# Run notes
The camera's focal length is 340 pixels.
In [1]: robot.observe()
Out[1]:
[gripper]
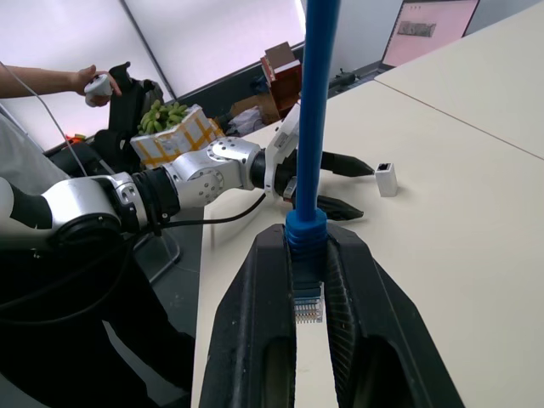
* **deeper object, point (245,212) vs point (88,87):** Point (88,87)
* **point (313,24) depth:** 62 millimeters
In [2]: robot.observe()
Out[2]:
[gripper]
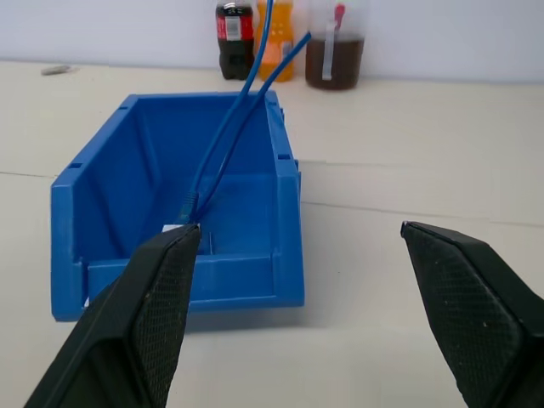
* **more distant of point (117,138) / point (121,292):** Point (117,138)
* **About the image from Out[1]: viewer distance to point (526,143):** 368 millimeters
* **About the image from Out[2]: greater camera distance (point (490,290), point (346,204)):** Point (346,204)
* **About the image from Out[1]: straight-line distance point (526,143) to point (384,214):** 181 millimeters
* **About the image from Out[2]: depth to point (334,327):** 192 millimeters
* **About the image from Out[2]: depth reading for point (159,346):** 69 millimeters
